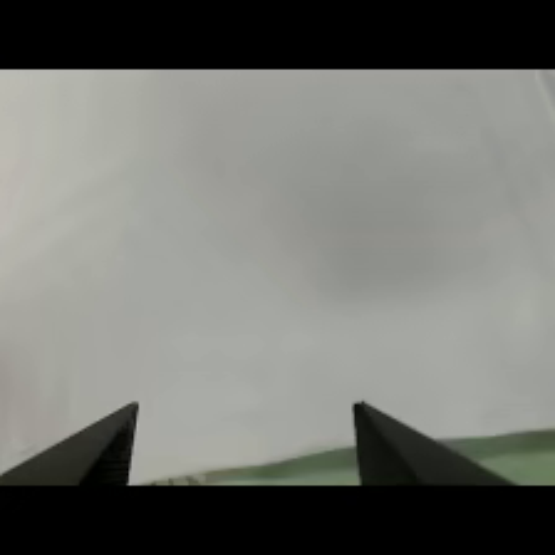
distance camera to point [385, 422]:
6.9 in
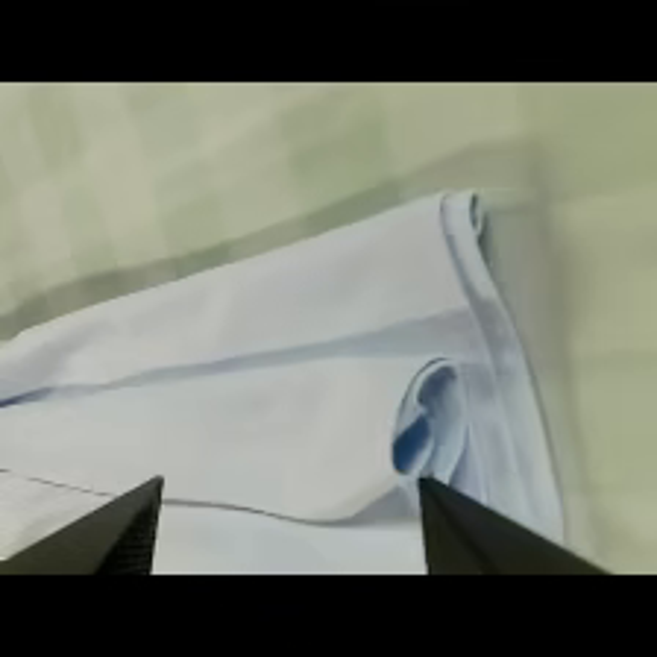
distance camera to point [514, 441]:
8.1 in
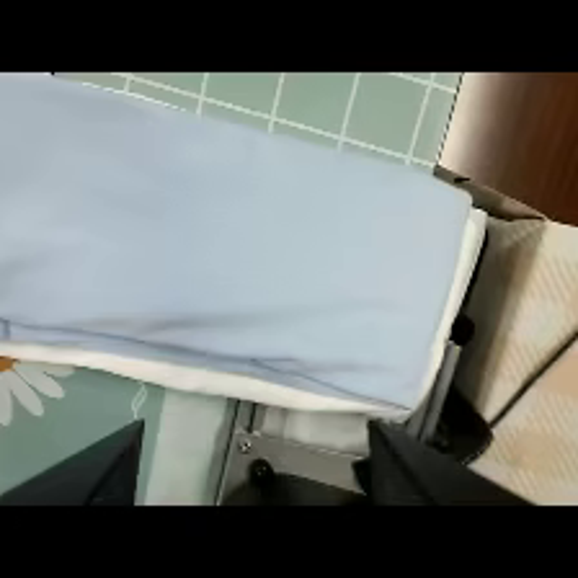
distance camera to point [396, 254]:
18.4 in
